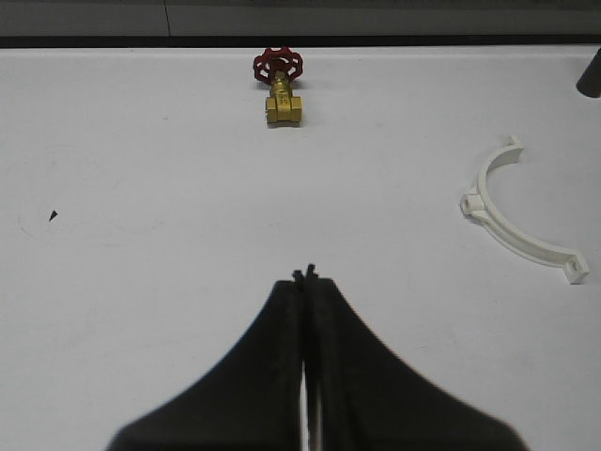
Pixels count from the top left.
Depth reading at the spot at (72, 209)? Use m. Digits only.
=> 0.382
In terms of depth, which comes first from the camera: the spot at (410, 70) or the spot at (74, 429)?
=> spot at (74, 429)
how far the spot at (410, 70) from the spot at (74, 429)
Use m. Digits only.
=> 0.462
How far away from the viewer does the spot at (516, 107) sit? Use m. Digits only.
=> 0.501
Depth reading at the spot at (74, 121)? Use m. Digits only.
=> 0.443
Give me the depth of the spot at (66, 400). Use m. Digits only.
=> 0.293
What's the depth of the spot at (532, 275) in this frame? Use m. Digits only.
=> 0.372
